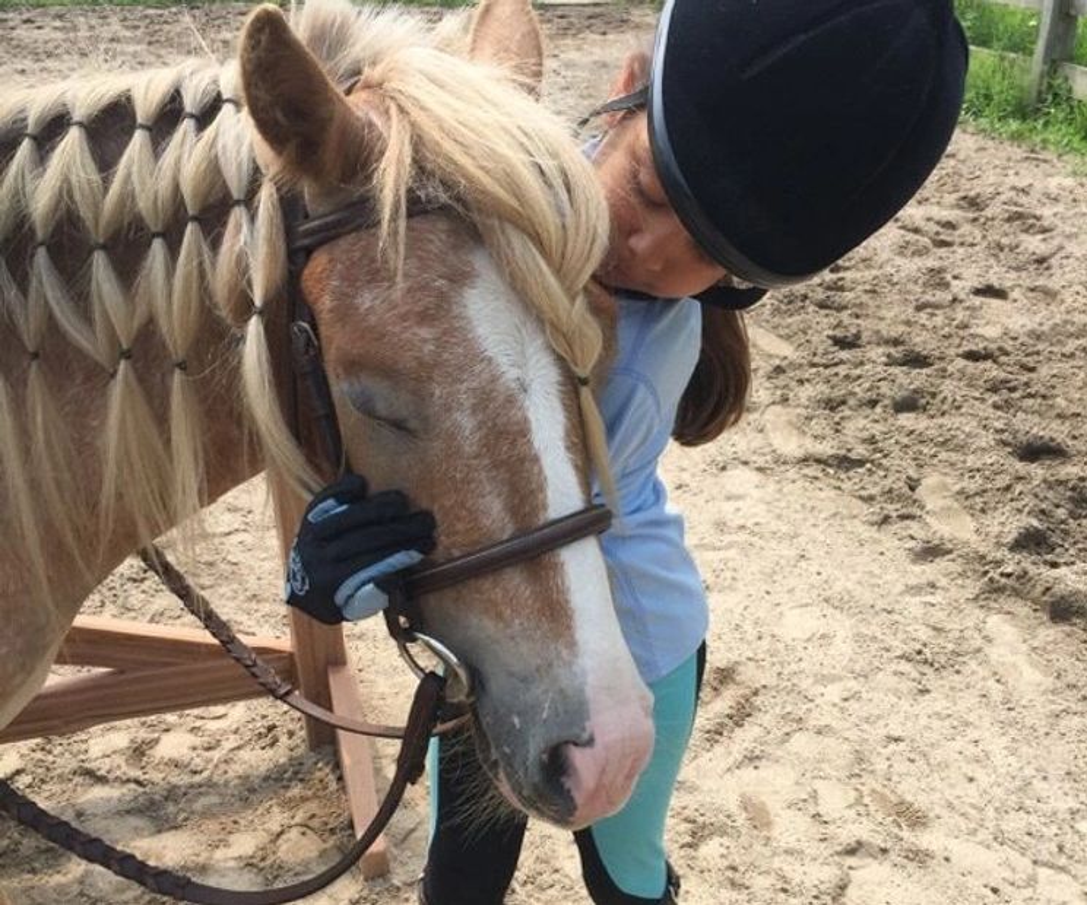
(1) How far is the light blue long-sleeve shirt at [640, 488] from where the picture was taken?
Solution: about 1.84 m
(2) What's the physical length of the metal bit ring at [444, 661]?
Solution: about 0.08 m
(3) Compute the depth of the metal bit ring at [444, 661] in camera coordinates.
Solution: about 1.54 m
